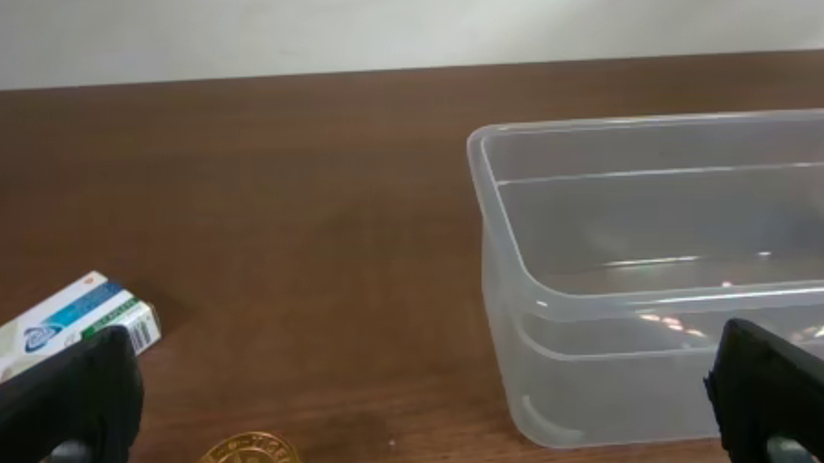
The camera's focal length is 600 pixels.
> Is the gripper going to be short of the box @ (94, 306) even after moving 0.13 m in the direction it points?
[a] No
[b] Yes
b
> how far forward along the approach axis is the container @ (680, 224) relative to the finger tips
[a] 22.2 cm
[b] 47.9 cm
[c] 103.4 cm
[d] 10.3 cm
a
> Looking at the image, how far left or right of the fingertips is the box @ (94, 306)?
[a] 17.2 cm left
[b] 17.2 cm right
a
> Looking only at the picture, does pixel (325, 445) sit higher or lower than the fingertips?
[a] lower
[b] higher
a
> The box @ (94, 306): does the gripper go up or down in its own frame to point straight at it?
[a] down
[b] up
a
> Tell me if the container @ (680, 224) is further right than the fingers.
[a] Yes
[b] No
a
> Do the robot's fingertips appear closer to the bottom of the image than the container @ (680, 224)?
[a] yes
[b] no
a
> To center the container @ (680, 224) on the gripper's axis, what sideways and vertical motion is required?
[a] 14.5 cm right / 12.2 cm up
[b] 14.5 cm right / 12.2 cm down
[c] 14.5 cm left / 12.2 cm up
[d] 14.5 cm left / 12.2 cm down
b
